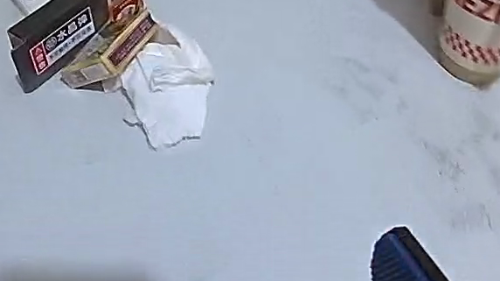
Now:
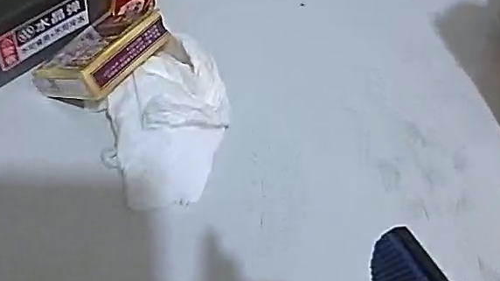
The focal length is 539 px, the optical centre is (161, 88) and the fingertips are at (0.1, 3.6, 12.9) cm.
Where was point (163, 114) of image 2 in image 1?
[165, 76]
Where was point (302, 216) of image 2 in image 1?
[281, 133]
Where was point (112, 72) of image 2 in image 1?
[121, 55]
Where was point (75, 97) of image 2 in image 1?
[97, 80]
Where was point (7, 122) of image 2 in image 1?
[46, 112]
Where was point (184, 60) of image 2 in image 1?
[172, 42]
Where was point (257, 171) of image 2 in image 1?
[242, 109]
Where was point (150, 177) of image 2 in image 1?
[163, 123]
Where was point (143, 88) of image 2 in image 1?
[146, 64]
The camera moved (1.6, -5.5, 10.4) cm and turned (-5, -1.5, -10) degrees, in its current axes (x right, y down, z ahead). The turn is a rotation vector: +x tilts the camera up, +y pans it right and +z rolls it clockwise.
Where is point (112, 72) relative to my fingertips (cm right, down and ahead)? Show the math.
Same point in image 1: (121, 55)
Lens distortion: small
Corrected for the turn = (121, 55) rotated by (5, 1.5, 10) degrees = (145, 2)
Disparity in y = 2 - 72 = -70 px
Pixels from centre = 2 - 88 = -86 px
Depth = (focal length × move down - pixels from centre × move ahead) / disparity = (539 × (-5.5) - (-86) × 10.4) / (-70) = (-2964.5 - (-894.4)) / (-70) = -2070.1 / (-70) = 29.6 cm
Right of the camera = (x - centre x) × depth / focal length = (112 - 161) × 29.6 / 539 = -2.7 cm
Down from the camera = (y - centre y) × depth / focal length = (72 - 88) × 29.6 / 539 = -0.9 cm
From the fingertips = (right, down, depth) - fingertips = (-2.7, -0.9, 29.6) - (0.1, 3.6, 12.9) = (-2.8, -4.5, 16.7) cm
If I closed now, would that point be between the fingertips? no
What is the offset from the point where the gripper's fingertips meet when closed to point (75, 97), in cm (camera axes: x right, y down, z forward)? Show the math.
Same point in image 1: (97, 80)
Lens distortion: small
Corrected for the turn = (97, 80) rotated by (5, 1.5, 10) degrees = (117, 23)
Disparity in y = 23 - 97 = -74 px
Pixels from centre = 23 - 88 = -65 px
Depth = (focal length × move down - pixels from centre × move ahead) / disparity = (539 × (-5.5) - (-65) × 10.4) / (-74) = (-2964.5 - (-676)) / (-74) = -2288.5 / (-74) = 30.9 cm
Right of the camera = (x - centre x) × depth / focal length = (75 - 161) × 30.9 / 539 = -4.9 cm
Down from the camera = (y - centre y) × depth / focal length = (97 - 88) × 30.9 / 539 = 0.5 cm
From the fingertips = (right, down, depth) - fingertips = (-4.9, 0.5, 30.9) - (0.1, 3.6, 12.9) = (-5.0, -3.1, 18.0) cm
If I closed now, would that point be between the fingertips? no
